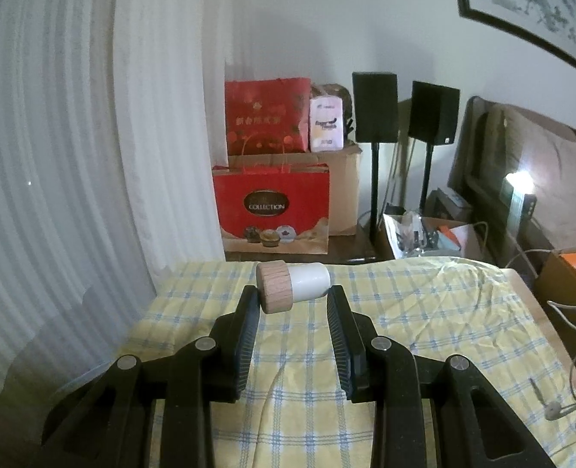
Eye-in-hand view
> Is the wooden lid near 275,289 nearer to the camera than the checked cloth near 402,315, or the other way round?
the wooden lid
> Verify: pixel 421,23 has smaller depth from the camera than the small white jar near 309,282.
no
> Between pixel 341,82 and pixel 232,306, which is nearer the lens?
pixel 232,306
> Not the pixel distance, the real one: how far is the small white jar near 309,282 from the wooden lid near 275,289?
roughly 1.6 cm
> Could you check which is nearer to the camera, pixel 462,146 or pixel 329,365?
pixel 329,365
